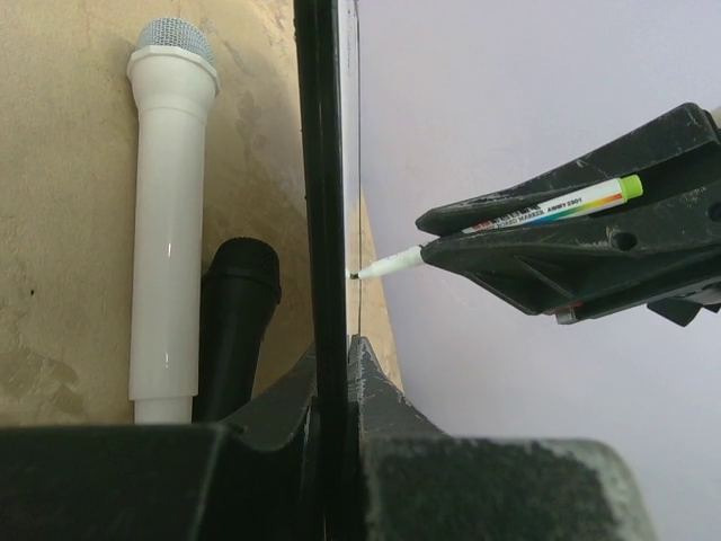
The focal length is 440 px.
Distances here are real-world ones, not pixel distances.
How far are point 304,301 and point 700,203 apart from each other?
11.98 inches

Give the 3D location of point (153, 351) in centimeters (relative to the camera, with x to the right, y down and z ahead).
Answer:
(-10.1, 3.6, 20.7)

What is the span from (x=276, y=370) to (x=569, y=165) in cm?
24.7

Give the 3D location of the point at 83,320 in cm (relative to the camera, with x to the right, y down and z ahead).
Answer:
(-13.0, 2.1, 19.8)

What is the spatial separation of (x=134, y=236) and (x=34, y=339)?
0.224 ft

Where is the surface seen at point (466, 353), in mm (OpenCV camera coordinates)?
(148, 118, 654)

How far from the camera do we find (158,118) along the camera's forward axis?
23.4 centimetres

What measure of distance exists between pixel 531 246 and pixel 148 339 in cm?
18.1

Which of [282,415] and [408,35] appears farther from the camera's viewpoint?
[408,35]

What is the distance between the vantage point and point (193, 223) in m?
0.23

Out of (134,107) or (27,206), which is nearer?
(27,206)

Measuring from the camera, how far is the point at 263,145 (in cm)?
39.1

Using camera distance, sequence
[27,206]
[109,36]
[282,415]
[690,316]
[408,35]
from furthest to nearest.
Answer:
[408,35], [690,316], [109,36], [27,206], [282,415]

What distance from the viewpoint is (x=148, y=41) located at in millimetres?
237

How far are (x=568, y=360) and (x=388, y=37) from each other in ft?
1.81

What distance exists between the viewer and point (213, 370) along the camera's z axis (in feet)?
0.78

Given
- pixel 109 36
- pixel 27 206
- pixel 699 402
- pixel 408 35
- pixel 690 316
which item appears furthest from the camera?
pixel 408 35

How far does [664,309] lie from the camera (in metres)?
0.28

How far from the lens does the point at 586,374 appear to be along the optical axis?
599mm

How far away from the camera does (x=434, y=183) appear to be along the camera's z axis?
662 mm

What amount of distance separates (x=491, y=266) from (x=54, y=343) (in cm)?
19.6

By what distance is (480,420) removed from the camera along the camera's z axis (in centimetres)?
64.9

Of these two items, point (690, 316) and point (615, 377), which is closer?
point (690, 316)
